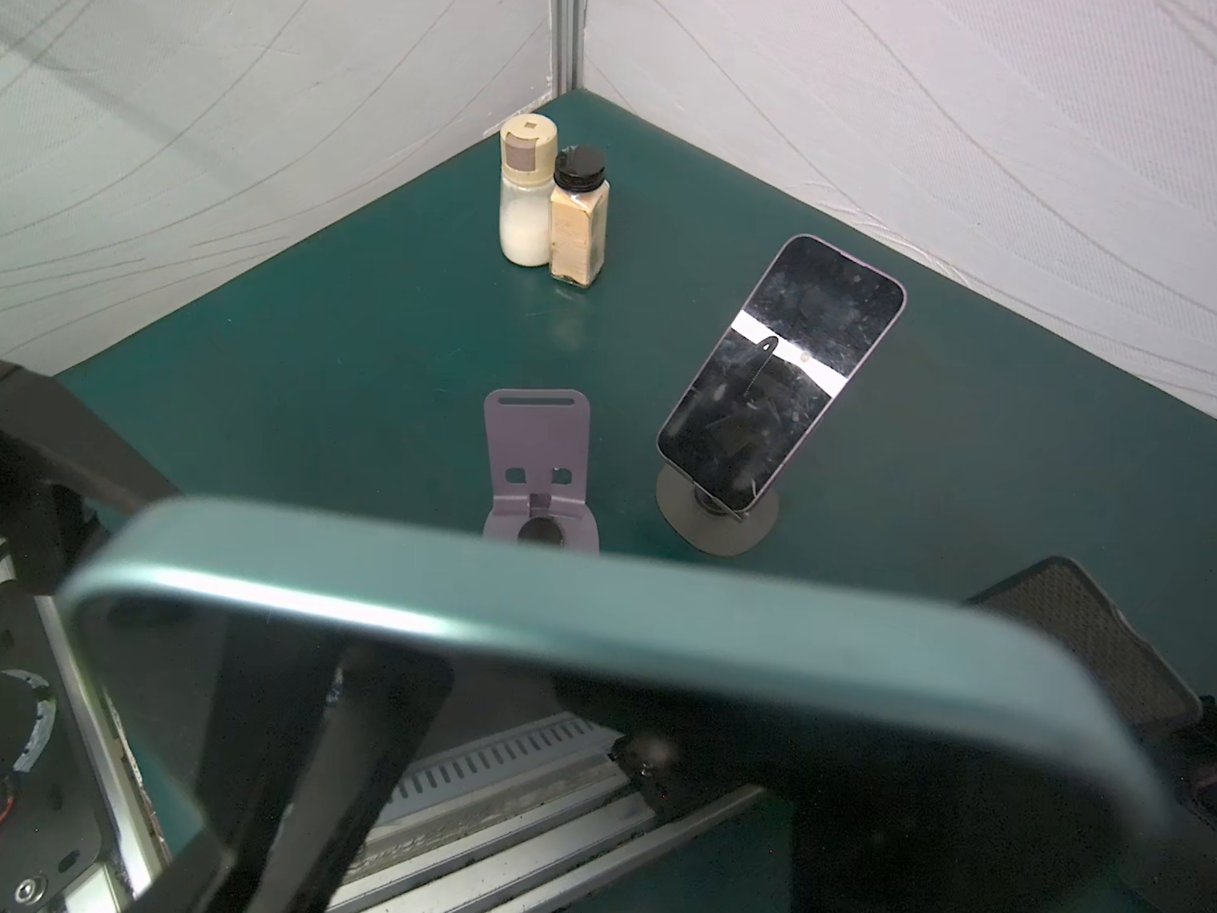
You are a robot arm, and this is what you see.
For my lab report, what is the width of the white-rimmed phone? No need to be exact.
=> 7 cm.
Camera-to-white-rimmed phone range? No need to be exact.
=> 30 cm.
